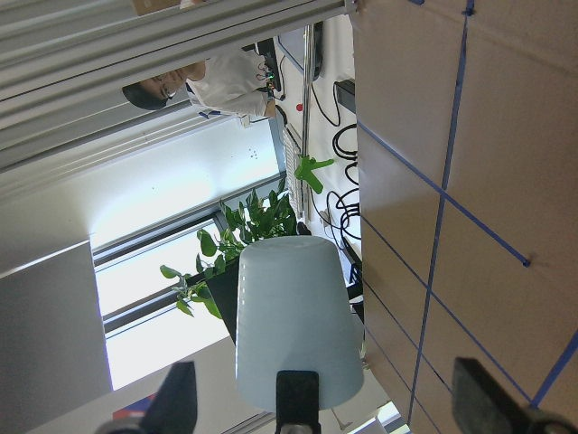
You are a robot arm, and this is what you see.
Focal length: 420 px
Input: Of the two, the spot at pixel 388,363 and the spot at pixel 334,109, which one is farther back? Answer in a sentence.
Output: It's the spot at pixel 388,363.
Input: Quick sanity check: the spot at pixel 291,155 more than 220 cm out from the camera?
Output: No.
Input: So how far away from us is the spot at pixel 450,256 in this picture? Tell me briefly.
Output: Roughly 66.7 cm from the viewpoint.
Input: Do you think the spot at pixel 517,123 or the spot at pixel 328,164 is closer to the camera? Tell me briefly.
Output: Going with the spot at pixel 517,123.
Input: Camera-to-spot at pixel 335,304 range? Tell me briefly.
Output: Somewhere near 21.8 cm.
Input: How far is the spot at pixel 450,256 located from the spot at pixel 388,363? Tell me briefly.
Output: About 64.0 cm.
